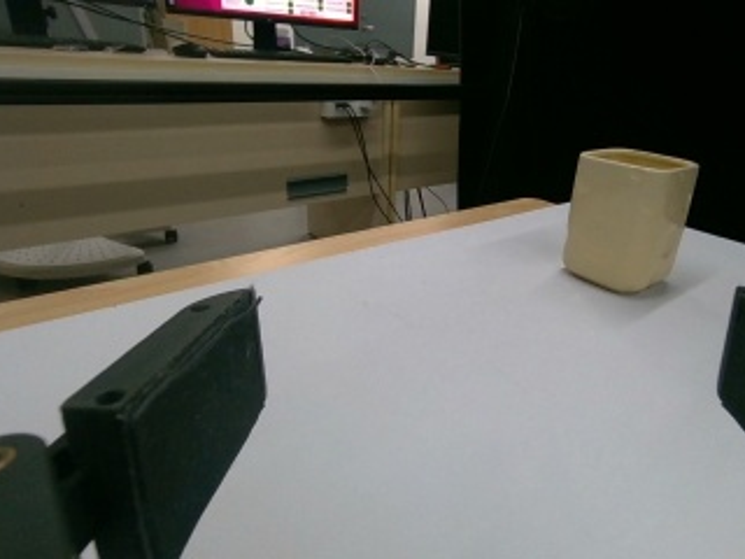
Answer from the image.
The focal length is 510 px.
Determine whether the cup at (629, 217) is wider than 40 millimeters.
yes

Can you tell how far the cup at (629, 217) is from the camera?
It's roughly 40.5 centimeters from the lens.

